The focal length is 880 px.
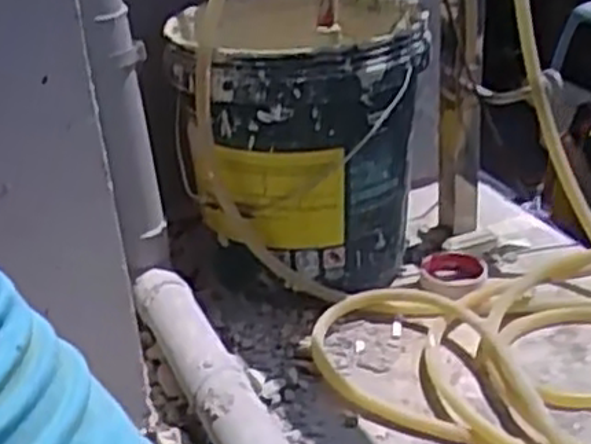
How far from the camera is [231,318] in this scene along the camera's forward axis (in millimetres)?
1119

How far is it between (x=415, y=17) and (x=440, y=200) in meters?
0.397

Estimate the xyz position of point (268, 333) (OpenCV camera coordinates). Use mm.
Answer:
(-31, 128, 1009)

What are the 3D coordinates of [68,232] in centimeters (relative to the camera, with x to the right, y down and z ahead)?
(-19.5, 0.9, 74.5)

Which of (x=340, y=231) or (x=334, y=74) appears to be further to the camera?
(x=340, y=231)

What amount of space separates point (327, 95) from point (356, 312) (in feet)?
0.864

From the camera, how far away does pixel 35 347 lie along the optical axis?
0.294m

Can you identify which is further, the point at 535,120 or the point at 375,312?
the point at 535,120

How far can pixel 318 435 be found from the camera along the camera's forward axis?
2.887 ft

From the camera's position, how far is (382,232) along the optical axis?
1.052 metres

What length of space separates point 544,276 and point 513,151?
0.251 metres

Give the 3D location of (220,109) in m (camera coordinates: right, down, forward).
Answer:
(-0.083, -0.124, 0.970)

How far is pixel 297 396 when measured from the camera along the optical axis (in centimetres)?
92.6

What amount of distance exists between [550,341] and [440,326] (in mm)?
123

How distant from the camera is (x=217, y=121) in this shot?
3.249 ft

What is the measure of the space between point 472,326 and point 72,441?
0.778 m

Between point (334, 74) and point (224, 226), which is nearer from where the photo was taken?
point (334, 74)

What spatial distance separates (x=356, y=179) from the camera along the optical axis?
3.279ft

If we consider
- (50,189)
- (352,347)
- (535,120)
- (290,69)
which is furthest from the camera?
(535,120)

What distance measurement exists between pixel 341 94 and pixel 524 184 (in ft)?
1.523

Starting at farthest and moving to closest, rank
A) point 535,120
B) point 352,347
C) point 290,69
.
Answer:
point 535,120 > point 352,347 > point 290,69

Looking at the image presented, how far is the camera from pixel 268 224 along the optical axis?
1.012 metres

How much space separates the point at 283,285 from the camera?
1045 millimetres
